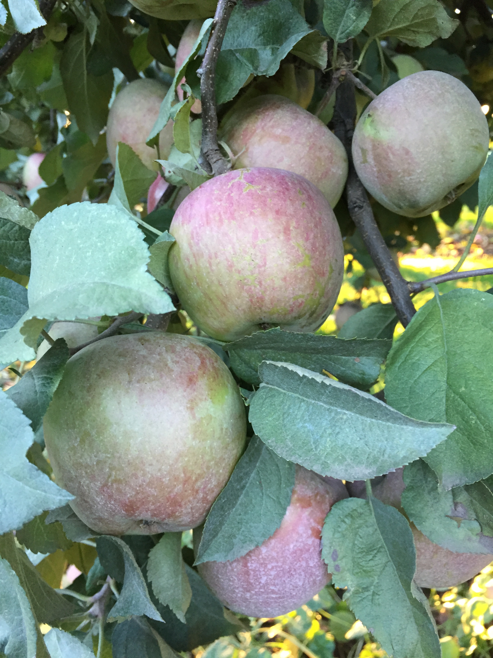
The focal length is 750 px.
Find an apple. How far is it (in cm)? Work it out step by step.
Location: (144, 432)
Edges: (104, 533), (181, 335)
Span in pixels = √((181 - 104)² + (533 - 335)²) = 212 px
True span ≈ 8.3 cm
Distance from the camera = focal length × true span / span in pixels = 750 × 8.3 / 212 = 29.4 cm
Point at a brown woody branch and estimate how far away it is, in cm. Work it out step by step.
Location: (363, 204)
Edges: (342, 46), (403, 324)
Span in pixels = √((403 - 342)² + (324 - 46)²) = 285 px
True span ≈ 14.5 cm
Distance from the camera = focal length × true span / span in pixels = 750 × 14.5 / 285 = 38.2 cm
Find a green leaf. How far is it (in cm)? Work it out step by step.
Location: (334, 424)
Edges: (251, 399), (426, 452)
Span in pixels = √((426 - 251)² + (452 - 399)²) = 183 px
True span ≈ 6.9 cm
Distance from the camera = focal length × true span / span in pixels = 750 × 6.9 / 183 = 28.3 cm
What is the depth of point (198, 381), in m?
0.301
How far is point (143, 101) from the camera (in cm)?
43.5
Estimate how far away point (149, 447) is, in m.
0.287
